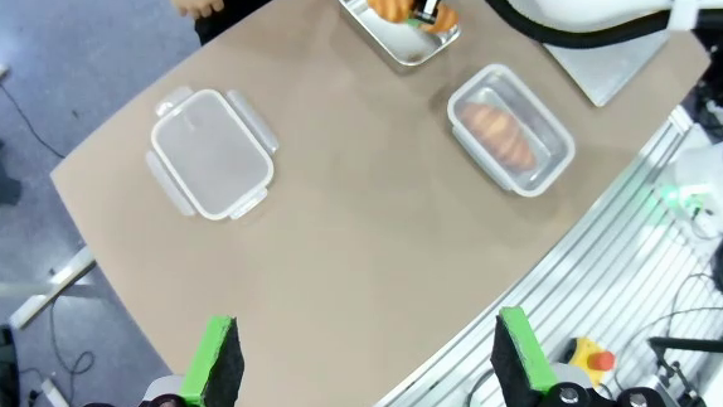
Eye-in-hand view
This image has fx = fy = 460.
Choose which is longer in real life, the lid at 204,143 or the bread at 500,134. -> the lid
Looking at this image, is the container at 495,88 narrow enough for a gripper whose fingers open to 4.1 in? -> no
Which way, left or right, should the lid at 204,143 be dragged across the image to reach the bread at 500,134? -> right
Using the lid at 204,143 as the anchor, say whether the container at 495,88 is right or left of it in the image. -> right
